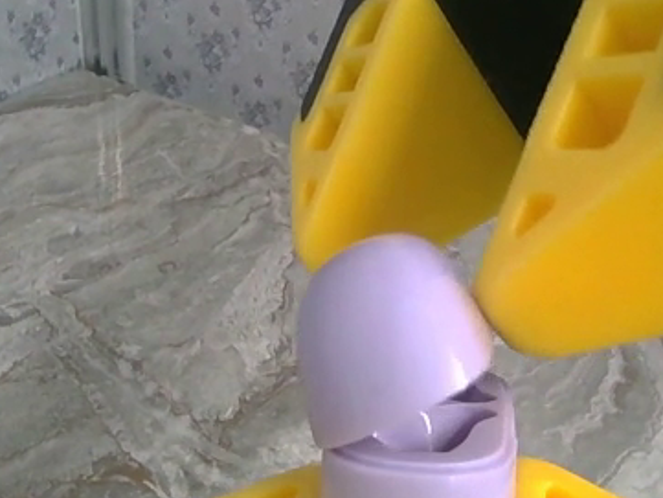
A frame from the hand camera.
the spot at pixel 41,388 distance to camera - 42.8cm
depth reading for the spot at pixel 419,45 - 13.0cm
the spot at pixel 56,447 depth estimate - 39.8cm
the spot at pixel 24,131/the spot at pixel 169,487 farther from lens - the spot at pixel 24,131
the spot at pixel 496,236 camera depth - 8.4cm
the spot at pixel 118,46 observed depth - 83.8cm
